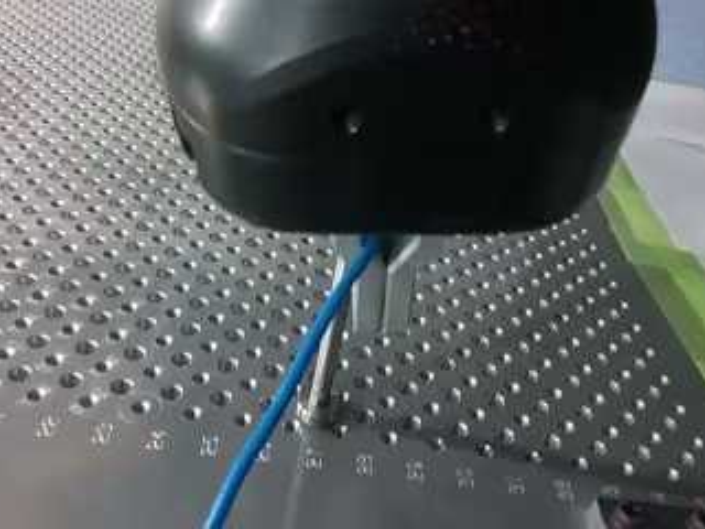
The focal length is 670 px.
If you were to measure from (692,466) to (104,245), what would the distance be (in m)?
0.295

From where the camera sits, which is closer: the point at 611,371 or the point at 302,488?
the point at 302,488

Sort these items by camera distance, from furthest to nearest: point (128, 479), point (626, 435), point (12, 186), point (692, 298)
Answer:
point (692, 298) > point (12, 186) > point (626, 435) > point (128, 479)

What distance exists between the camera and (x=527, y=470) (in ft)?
0.886

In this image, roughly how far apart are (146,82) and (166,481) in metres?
0.383

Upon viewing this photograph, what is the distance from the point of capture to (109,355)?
28.1 centimetres

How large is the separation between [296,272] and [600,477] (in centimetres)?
17.4

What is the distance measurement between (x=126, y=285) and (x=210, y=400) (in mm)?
83

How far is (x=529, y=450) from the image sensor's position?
0.280 meters

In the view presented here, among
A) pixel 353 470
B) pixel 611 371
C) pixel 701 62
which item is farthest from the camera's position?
pixel 701 62

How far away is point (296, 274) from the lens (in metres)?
0.353

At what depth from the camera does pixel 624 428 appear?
0.301 meters

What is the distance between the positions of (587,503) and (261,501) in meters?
0.127

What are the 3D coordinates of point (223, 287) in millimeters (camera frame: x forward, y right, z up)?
(333, -65, -12)

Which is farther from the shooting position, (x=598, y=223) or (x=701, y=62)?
(x=701, y=62)

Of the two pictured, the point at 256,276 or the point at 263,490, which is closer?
the point at 263,490

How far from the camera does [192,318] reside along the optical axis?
0.310 meters

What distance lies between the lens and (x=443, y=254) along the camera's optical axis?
15.60 inches

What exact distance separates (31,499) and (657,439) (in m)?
0.256

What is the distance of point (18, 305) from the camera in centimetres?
29.9

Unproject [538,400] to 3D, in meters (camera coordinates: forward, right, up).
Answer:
(0.306, 0.085, -0.062)

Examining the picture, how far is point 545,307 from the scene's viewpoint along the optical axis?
0.371 metres

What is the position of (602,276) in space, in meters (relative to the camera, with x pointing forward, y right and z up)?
(0.407, 0.150, -0.007)
